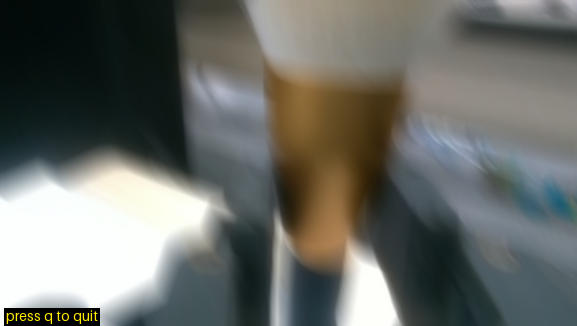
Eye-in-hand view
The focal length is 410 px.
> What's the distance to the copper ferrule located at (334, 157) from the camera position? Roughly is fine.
The camera is separated from the copper ferrule located at (334, 157) by 8 centimeters.
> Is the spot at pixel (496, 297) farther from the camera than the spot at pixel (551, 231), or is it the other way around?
Of the spot at pixel (496, 297) and the spot at pixel (551, 231), the one with the larger depth is the spot at pixel (551, 231).
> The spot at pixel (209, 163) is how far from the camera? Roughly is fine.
The camera is separated from the spot at pixel (209, 163) by 184 centimeters.
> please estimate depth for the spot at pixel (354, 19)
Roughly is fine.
Seen from the camera, the spot at pixel (354, 19) lies at a depth of 7 centimeters.
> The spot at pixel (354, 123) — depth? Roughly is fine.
The distance from the camera to the spot at pixel (354, 123) is 8 centimeters.
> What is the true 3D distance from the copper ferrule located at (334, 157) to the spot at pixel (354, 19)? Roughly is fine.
The 3D distance between the copper ferrule located at (334, 157) and the spot at pixel (354, 19) comes to 3 centimeters.
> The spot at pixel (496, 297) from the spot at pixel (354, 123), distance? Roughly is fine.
A straight line from the spot at pixel (496, 297) to the spot at pixel (354, 123) would be 4 centimeters long.
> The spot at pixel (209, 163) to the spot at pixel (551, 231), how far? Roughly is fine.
The spot at pixel (209, 163) and the spot at pixel (551, 231) sit about 138 centimeters from each other.
